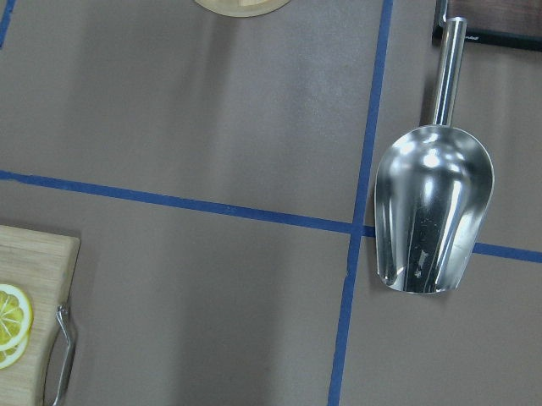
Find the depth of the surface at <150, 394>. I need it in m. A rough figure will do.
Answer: The surface at <150, 394> sits about 0.36 metres away.
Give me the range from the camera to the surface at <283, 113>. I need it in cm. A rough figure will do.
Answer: I'd estimate 39 centimetres.
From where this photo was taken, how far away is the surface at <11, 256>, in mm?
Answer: About 365 millimetres.
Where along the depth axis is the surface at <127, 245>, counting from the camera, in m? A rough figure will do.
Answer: 0.38 metres.
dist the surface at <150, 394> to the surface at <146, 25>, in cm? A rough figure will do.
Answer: Roughly 36 centimetres in a straight line.
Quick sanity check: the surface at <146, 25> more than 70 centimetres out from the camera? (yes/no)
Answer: No
